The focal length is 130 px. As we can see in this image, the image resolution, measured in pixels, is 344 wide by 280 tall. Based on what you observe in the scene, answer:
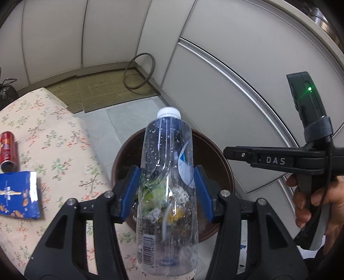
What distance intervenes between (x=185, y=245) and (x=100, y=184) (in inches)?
7.34

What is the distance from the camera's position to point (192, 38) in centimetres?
45.2

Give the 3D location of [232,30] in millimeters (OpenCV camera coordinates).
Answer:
(233, -372, 313)

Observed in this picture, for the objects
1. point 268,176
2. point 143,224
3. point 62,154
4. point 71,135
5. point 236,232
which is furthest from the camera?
point 268,176

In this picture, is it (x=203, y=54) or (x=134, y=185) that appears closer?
(x=134, y=185)

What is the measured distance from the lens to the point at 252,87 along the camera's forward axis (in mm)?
352

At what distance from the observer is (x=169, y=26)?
0.515 m

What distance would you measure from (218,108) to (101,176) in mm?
465

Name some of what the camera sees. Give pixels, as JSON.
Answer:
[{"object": "blue packet", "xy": [18, 193]}, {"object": "clear plastic bottle", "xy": [166, 172]}, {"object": "red can", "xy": [7, 149]}]

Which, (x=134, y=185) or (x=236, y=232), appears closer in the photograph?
(x=236, y=232)

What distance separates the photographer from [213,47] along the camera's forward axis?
0.406 m

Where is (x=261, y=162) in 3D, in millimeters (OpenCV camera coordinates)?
(86, 24, 94)

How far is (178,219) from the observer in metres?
0.084

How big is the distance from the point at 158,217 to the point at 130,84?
865 millimetres

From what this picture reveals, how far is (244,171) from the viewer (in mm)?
468

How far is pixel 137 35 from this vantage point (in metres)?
0.706

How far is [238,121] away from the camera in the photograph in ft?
1.431

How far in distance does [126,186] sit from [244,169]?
0.530 m
